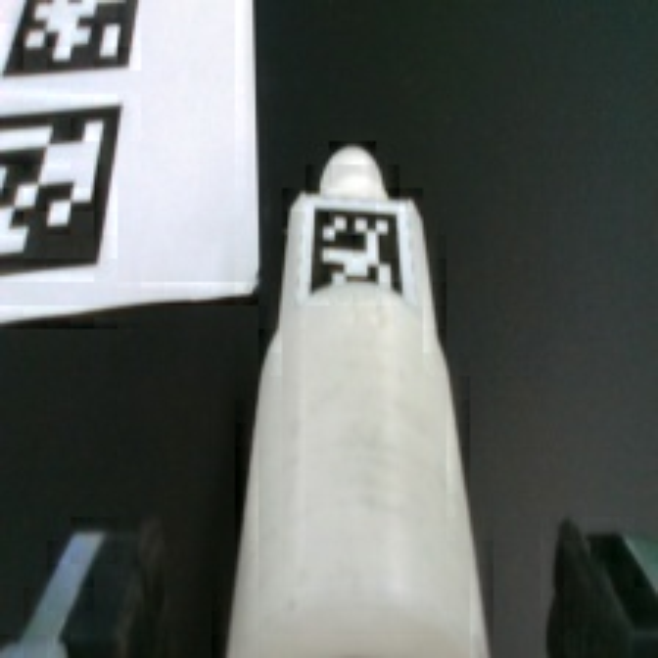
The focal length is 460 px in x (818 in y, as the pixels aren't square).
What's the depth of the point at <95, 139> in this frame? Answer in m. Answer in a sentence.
The camera sees the point at <95, 139> at a depth of 0.163m.
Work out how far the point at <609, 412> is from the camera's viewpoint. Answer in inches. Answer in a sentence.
Seen from the camera, the point at <609, 412> lies at a depth of 5.1in.
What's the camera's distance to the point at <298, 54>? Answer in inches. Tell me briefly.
The point at <298, 54> appears at a camera distance of 7.4in.
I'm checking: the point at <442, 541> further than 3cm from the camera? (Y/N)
Y.
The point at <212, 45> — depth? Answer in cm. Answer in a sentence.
The range from the camera to the point at <212, 45> is 18.7cm.
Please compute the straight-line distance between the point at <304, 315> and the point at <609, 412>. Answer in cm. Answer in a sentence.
The point at <304, 315> and the point at <609, 412> sit about 9.3cm from each other.
